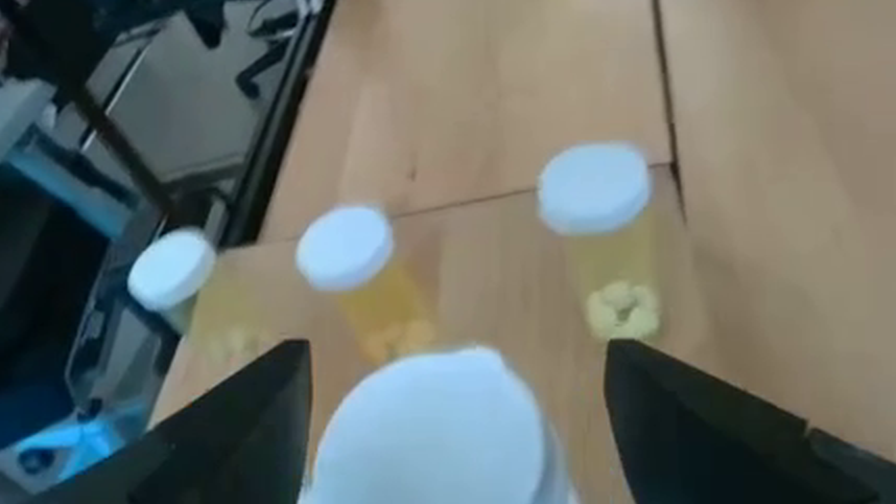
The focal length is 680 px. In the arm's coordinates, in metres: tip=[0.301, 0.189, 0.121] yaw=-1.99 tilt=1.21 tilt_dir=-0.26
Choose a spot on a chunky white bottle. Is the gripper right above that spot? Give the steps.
Chunky white bottle: at (431, 448)
Spot straight below the gripper: (483, 374)
Gap right in the image ≈ -0.010 m
Gap up in the image ≈ -0.012 m
Image right, in the arm's axes = (cos(yaw), sin(yaw)) = (cos(-1.99), sin(-1.99)) = (-0.407, -0.913)
Image up, in the arm's axes = (-sin(yaw), cos(yaw)) = (0.913, -0.407)
Move = gap right · image right + gap up · image up = -0.010 · (-0.407, -0.913) + (-0.012) · (0.913, -0.407) = (-0.007, 0.014) m
Goal = tip + move = (0.301, 0.189) + (-0.007, 0.014) = (0.294, 0.203) m
Distance to move = √((-0.007)² + 0.014²) = 0.016 m
Lined up (within 0.02 m)? 0.016 < 0.02, so yes
